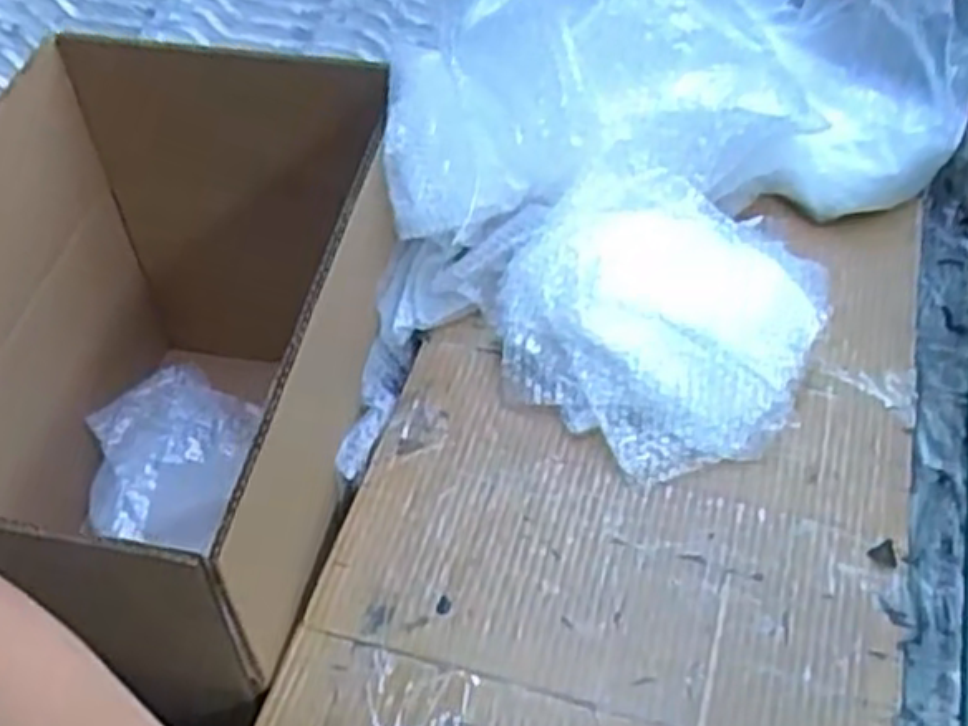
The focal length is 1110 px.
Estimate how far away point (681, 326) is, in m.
0.659
